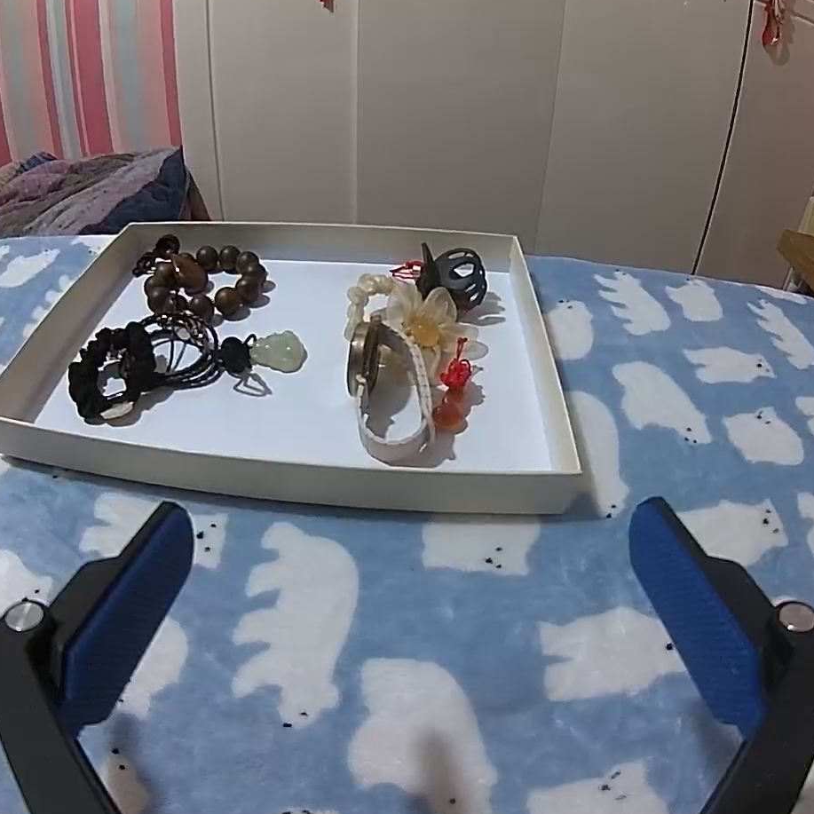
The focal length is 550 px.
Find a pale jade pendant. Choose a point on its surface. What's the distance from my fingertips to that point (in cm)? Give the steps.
Where the fingertips would meet: pixel (412, 495), depth ≈ 12.9 cm
Pale jade pendant: pixel (280, 351), depth ≈ 33.7 cm
Forward = object depth - fingertip depth = 33.7 - 12.9 = 20.8 cm
Right of the fingertips ≈ -8.1 cm
Down from the fingertips ≈ -3.2 cm
Straight-line distance = sqrt(forward^2 + right^2 + down^2) = sqrt(20.8^2 + (-8.1)^2 + (-3.2)^2) = 22.5 cm
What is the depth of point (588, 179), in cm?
109.6
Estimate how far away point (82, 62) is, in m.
1.482
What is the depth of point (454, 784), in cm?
15.5
